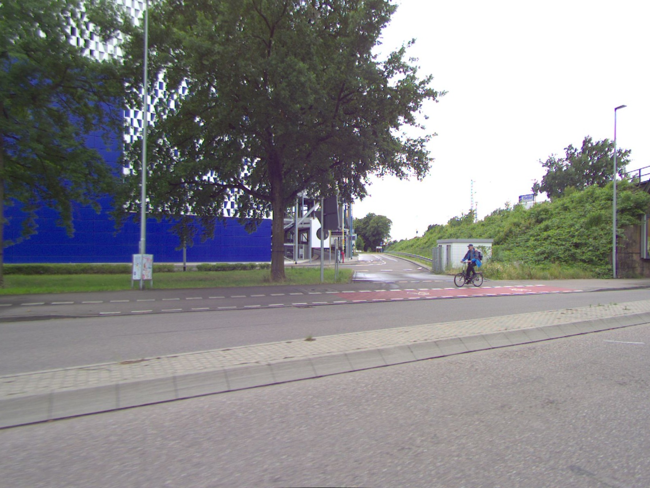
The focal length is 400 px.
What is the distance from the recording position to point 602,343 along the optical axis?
634 cm

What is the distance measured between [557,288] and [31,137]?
72.4 feet

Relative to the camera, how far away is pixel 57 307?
32.9 feet

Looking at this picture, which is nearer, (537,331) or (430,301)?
(537,331)

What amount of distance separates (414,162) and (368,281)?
721 cm

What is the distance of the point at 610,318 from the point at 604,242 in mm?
20744

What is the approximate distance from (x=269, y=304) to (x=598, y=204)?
28167 millimetres

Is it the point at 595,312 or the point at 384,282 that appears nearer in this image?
the point at 595,312

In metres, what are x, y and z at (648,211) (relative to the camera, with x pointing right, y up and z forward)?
(22.39, 2.18, 27.63)

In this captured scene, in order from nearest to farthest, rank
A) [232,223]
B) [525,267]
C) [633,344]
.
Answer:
[633,344] < [525,267] < [232,223]

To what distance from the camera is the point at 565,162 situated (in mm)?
73298

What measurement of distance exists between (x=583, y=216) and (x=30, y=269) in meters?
34.8

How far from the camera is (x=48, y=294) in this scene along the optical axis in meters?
12.3

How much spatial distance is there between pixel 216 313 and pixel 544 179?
74334 millimetres

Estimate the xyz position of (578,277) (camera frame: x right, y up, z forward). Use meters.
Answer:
(13.69, -1.76, 21.55)

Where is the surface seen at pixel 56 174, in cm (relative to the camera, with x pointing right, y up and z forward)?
(-1247, 310, 1864)

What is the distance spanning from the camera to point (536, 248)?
2812 cm

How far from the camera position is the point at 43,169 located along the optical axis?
54.4 ft

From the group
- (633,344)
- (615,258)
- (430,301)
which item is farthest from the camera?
(615,258)

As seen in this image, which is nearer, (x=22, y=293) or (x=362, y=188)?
(x=22, y=293)

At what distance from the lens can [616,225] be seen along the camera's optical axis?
1015 inches

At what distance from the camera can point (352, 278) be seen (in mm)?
19234

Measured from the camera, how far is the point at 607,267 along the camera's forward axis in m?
24.1
